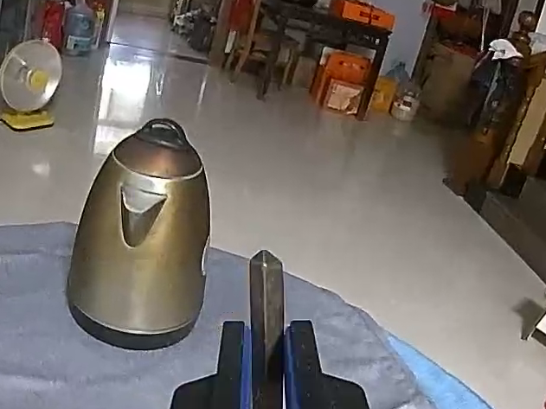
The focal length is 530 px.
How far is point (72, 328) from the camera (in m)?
0.55
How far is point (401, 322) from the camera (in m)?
1.85
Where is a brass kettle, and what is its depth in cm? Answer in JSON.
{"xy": [137, 276], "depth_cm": 50.4}
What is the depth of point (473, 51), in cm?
478.4
